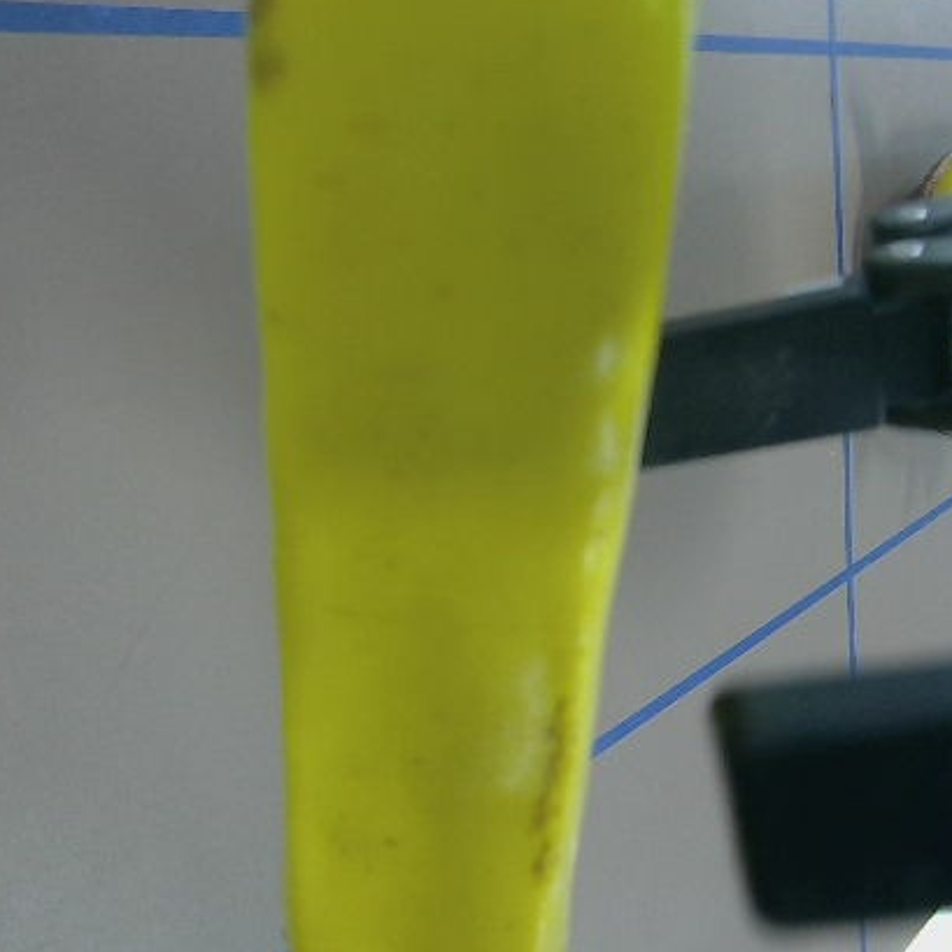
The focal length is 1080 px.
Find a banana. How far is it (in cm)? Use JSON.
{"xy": [469, 61], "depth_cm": 10.5}
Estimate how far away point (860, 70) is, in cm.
80.9
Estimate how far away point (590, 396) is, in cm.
12.3
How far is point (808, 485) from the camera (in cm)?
79.8
